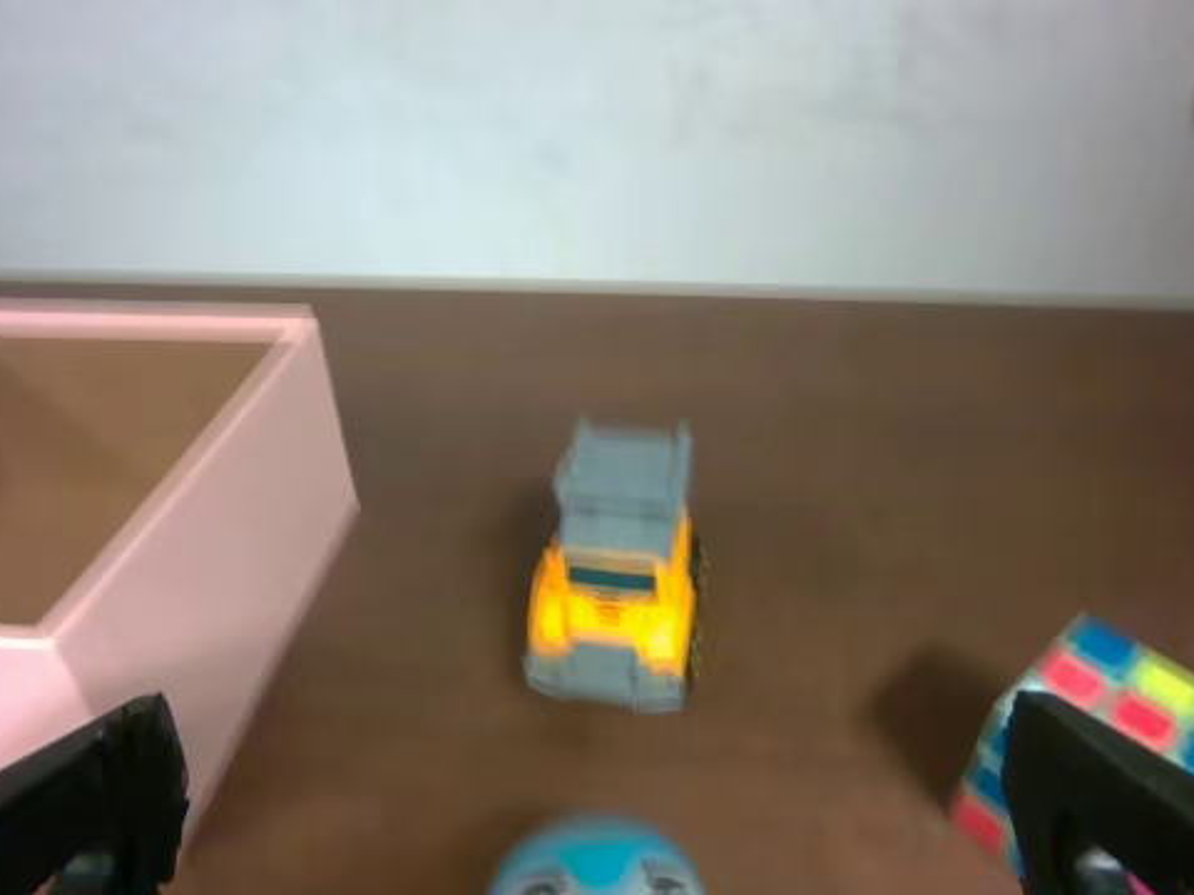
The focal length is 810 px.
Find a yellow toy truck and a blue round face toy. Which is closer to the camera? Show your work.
Yellow toy truck: at (615, 595), depth ≈ 28.2 cm
Blue round face toy: at (598, 856), depth ≈ 19.6 cm
Compare the depths: 19.6 < 28.2
Closer to the camera: blue round face toy
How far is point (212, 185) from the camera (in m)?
0.606
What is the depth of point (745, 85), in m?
0.534
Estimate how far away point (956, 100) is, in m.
0.526
